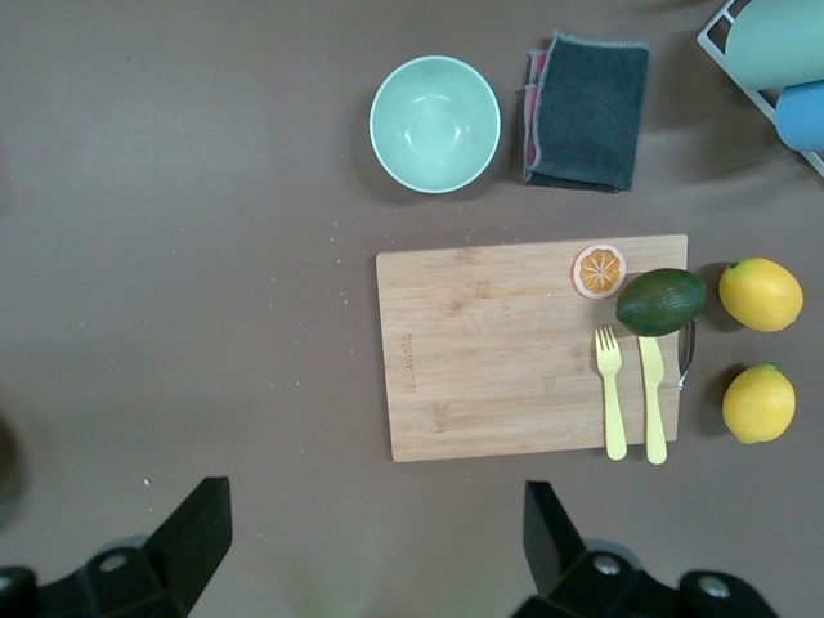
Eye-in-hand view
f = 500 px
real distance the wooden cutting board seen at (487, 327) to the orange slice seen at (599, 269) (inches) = 5.2
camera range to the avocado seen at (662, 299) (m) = 0.477
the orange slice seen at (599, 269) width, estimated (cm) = 5.8
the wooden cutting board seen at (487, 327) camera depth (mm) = 540
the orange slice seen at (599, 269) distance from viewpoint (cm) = 52.5
